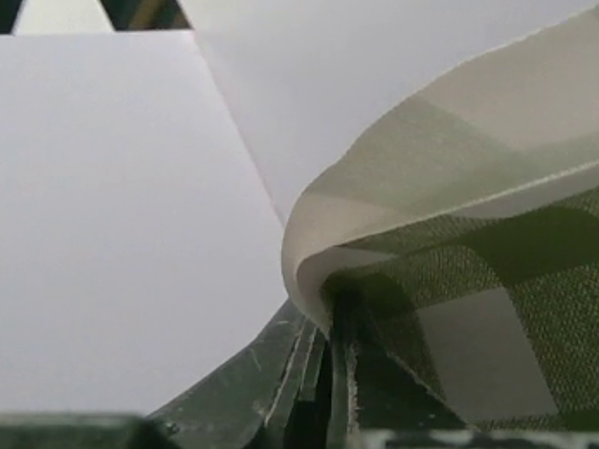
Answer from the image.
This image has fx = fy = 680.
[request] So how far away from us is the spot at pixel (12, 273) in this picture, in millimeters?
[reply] About 413mm.
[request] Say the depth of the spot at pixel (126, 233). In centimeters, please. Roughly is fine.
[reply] About 46cm.
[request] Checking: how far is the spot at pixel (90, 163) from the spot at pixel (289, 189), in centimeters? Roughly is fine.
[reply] About 14cm.
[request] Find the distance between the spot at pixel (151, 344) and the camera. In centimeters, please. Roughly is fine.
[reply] About 43cm.
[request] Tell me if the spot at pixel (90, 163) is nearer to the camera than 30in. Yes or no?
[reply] Yes.
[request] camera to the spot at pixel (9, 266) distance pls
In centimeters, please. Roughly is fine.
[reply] About 41cm.
